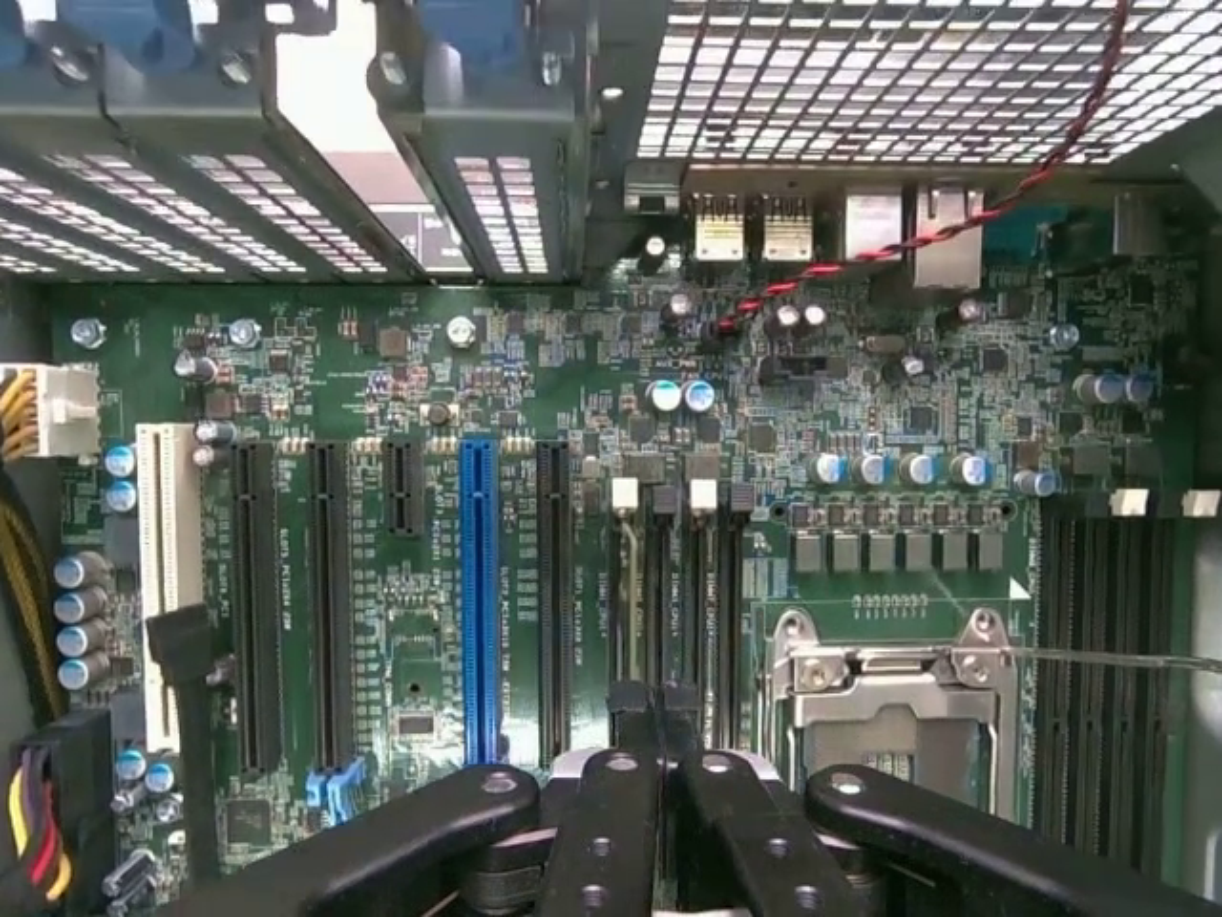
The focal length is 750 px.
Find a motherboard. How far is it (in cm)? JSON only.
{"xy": [451, 511], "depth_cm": 20.8}
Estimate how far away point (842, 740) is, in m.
0.212
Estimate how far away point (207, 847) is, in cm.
20.3
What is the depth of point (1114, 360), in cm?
21.5
